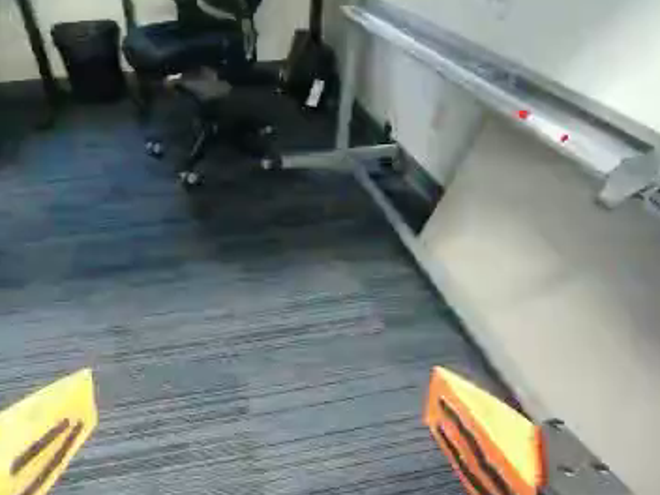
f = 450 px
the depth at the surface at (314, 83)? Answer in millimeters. 2546 millimeters
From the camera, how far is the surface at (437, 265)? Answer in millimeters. 1473 millimeters
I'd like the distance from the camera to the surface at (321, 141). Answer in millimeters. 2306 millimeters
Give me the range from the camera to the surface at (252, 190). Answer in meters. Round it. 1.89 meters
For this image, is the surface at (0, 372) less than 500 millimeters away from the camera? No
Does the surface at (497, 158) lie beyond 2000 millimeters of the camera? No
